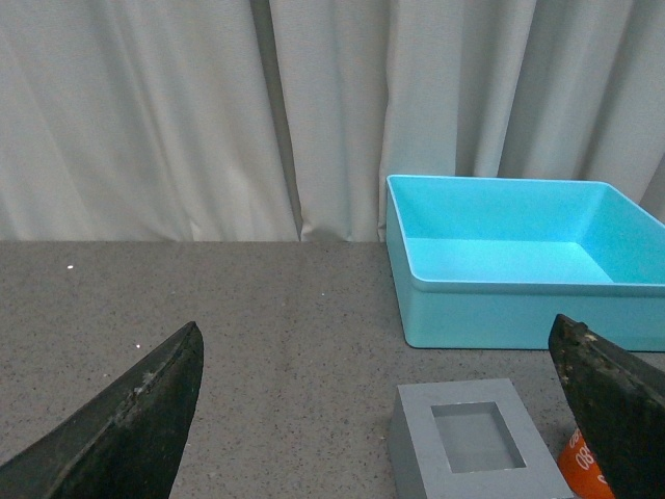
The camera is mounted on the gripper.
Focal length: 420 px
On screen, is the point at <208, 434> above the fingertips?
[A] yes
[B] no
B
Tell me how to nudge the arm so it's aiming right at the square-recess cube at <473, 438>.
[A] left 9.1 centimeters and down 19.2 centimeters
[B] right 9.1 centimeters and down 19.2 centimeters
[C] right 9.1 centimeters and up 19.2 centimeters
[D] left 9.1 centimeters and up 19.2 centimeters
B
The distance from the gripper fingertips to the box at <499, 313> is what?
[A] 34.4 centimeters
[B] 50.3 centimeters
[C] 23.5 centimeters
A
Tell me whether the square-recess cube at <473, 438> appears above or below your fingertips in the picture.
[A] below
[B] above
A
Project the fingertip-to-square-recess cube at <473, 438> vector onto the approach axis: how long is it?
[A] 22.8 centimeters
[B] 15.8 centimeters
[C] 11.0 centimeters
C
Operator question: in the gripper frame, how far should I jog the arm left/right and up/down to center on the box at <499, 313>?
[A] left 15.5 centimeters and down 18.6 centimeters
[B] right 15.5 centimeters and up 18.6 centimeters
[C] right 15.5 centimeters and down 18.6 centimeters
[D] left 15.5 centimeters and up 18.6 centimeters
C
